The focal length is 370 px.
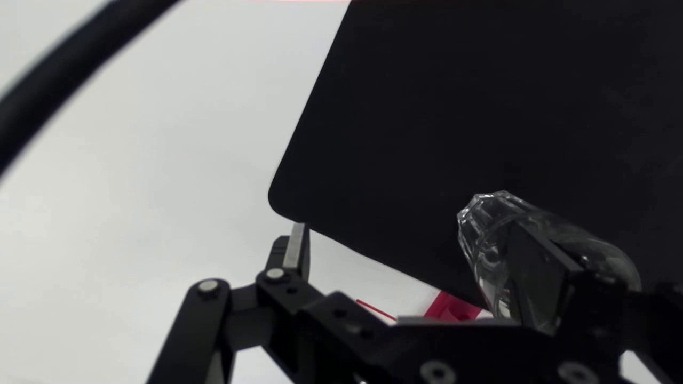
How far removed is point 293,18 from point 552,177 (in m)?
0.247

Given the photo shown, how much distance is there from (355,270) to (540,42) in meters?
0.239

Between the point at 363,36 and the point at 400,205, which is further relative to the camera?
the point at 400,205

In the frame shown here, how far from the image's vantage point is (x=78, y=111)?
0.312 metres

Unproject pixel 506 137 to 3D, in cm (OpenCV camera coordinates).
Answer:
(13.8, -4.4, 29.7)

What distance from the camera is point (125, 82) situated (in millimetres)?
303

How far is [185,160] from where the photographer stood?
1.046 feet

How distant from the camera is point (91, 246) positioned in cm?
34.8

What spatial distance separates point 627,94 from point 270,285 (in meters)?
0.316

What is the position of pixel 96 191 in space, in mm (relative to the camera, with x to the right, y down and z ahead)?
(-218, 0, 332)

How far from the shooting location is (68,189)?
33.2cm

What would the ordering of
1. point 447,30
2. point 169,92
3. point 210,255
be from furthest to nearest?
point 210,255 > point 169,92 > point 447,30

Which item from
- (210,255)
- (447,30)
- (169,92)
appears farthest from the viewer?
(210,255)

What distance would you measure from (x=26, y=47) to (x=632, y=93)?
19.02 inches

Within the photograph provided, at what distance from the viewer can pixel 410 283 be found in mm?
341

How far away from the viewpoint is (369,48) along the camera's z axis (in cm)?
28.4

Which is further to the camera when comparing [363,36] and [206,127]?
[206,127]

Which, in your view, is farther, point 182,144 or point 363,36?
point 182,144

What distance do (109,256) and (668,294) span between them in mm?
398

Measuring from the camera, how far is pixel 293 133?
12.07 inches

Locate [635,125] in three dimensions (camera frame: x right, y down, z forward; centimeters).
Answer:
(23.6, -5.2, 28.9)

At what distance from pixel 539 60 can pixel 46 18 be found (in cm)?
38.9

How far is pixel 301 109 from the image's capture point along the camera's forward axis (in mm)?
301
